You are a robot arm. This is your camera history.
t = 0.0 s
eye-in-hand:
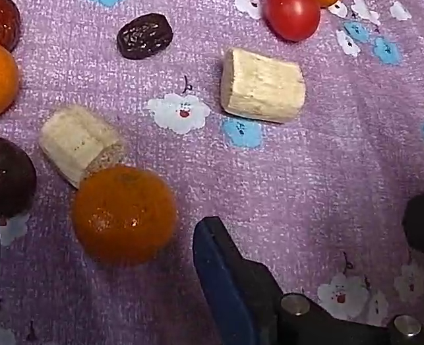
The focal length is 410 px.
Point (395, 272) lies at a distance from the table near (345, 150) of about 2.7 in.
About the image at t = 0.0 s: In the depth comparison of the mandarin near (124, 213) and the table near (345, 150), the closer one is the mandarin.
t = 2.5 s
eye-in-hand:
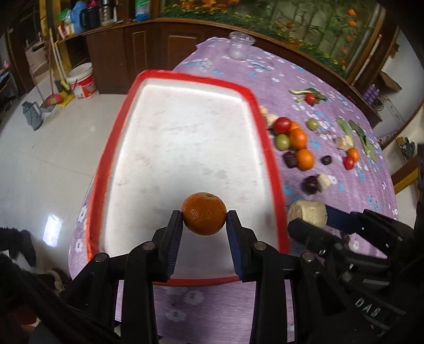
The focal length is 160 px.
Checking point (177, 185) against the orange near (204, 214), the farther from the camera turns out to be point (177, 185).
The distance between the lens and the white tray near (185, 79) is 10.1 in.
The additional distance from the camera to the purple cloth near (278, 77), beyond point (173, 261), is 12.8 in.
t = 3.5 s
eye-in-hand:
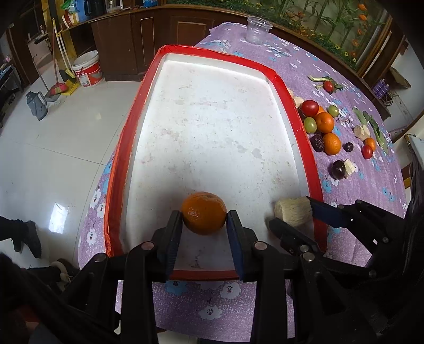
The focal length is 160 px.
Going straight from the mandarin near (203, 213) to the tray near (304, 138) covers 6.5 in.
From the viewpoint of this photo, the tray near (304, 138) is 7.1 in away.
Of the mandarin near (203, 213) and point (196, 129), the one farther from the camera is point (196, 129).
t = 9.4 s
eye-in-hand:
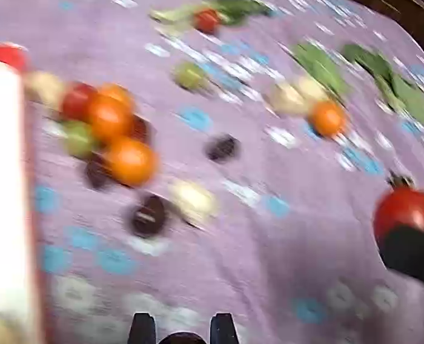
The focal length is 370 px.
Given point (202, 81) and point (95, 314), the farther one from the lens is point (202, 81).
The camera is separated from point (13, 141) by 10.2 in.
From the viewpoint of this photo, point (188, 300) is 8.9 in away.
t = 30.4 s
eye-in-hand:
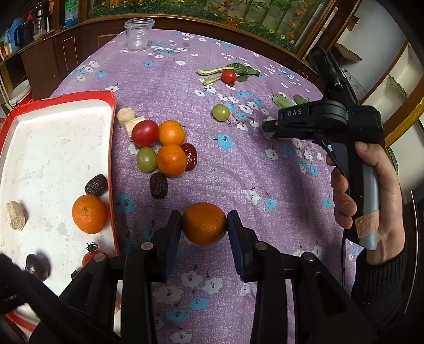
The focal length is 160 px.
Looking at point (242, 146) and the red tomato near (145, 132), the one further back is point (242, 146).
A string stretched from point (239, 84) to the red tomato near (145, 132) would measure 10.7 in.
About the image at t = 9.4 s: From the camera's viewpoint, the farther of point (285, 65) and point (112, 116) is point (285, 65).
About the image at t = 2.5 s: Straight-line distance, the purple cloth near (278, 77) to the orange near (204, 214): 19.8 in.
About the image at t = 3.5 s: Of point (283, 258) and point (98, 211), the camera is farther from point (98, 211).
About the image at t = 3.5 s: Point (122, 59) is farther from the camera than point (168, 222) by 37.8 in.
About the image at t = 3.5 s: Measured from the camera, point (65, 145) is 37.9 in away.
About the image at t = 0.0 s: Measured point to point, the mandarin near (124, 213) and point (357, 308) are 4.8 in apart.
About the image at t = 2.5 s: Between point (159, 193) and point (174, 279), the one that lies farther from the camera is point (159, 193).
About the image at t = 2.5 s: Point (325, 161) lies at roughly 9.9 in from the camera.
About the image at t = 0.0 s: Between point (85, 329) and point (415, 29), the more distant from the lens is point (415, 29).
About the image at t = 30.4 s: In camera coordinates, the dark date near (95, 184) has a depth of 5.4 in.
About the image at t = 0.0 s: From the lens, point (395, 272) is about 7.5 in away.
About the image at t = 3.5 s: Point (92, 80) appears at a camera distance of 46.8 in.
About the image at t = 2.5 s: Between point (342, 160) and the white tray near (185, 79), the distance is 15.1 in.
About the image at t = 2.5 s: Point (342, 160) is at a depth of 11.0 in.
